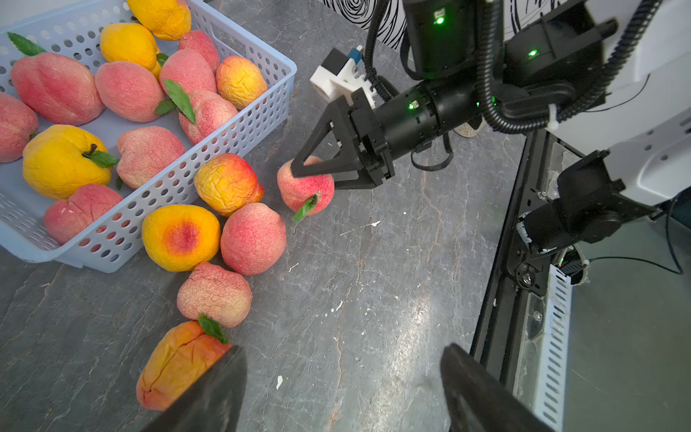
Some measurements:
Q: Would a gripper moving from the orange peach at pixel (x=176, y=364) to the pink peach at pixel (x=307, y=188) need to go rightward in the frame?
[A] no [B] yes
A: B
Q: If the picture were mirrored vertically, on which side of the orange peach at pixel (x=176, y=364) would the pink peach at pixel (x=307, y=188) show up, right or left?
[A] left [B] right
A: B
